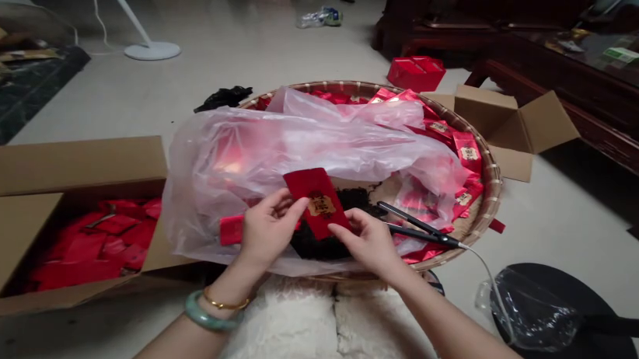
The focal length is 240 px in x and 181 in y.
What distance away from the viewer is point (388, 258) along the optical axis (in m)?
0.315

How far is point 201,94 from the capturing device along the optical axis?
150.2 centimetres

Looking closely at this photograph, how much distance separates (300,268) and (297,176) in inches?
7.38

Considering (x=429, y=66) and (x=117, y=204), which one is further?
(x=429, y=66)

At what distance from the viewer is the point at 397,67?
4.618 feet

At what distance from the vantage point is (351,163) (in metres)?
0.392

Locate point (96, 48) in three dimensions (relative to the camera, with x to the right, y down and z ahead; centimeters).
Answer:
(-150.0, -117.6, 167.8)

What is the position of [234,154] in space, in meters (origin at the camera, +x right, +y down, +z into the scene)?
(-0.121, -0.050, 0.362)

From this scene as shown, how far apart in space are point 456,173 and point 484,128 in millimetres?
842

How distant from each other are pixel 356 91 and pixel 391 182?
40.6 cm

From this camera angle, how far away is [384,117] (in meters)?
0.518

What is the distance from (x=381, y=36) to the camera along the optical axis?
1.773 m

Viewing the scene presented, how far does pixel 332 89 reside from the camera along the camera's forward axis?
2.322 ft

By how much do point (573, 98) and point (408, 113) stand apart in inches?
43.73

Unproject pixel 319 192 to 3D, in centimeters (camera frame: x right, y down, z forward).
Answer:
(0.1, 2.2, 32.9)

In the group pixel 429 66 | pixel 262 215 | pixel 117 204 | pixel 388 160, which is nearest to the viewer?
pixel 262 215

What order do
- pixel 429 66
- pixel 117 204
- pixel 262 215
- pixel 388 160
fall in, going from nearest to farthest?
pixel 262 215, pixel 388 160, pixel 117 204, pixel 429 66

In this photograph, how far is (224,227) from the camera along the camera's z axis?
41.8cm

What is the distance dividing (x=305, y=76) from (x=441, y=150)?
1651mm

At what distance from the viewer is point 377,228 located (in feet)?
1.085

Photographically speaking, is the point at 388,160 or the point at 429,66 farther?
the point at 429,66

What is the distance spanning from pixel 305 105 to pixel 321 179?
25.9cm
